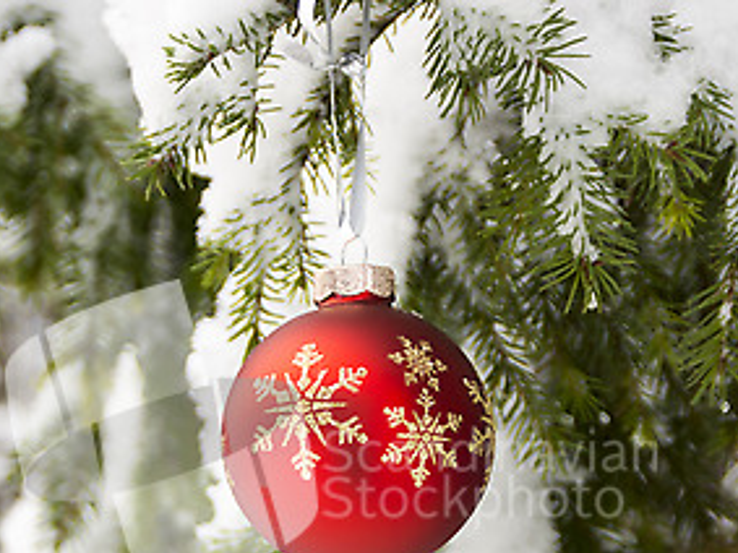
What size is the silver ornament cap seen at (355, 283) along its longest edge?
2.1cm

